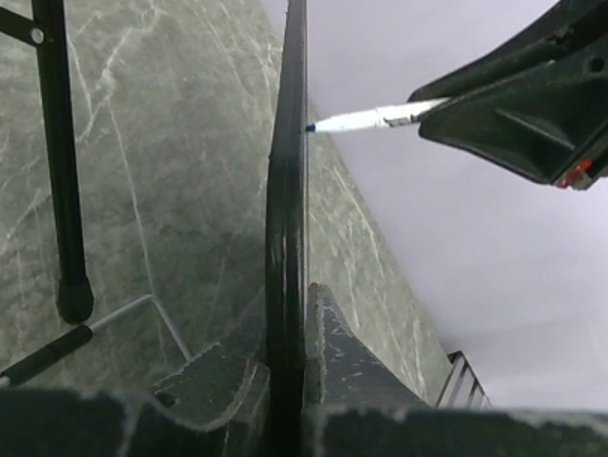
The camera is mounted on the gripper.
Range to the surface at (526,144) in inches?
Answer: 11.2 inches
What is the true 3D distance from the surface at (8,345) to the whiteboard at (286,207) in inches?
Answer: 10.5 inches
Less than 2 inches between the lens and the whiteboard at (286,207)? Return a boolean.
Answer: false
Figure out the depth difference between the surface at (378,167) and the closer surface at (183,405)
Report lengths in inches.
Answer: 28.8 inches
